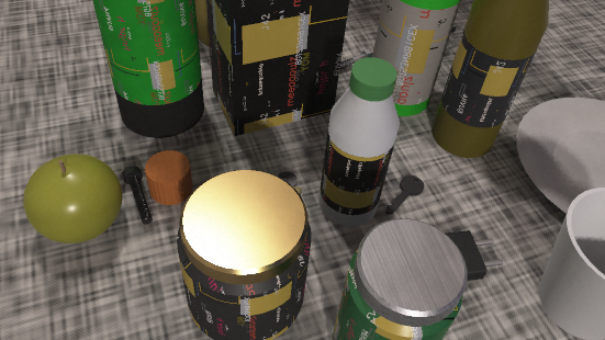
The range from the camera to the bottle @ (503, 31) is 0.401 m.
The depth at the point at (586, 281) is 0.346 m.
The z-distance from the camera to the jar @ (396, 306) is 0.277 m.
From the lens, the point at (353, 160) is about 0.388 m away.
A straight line from the bolt @ (133, 180) to the jar @ (396, 306) would be 0.259 m long.
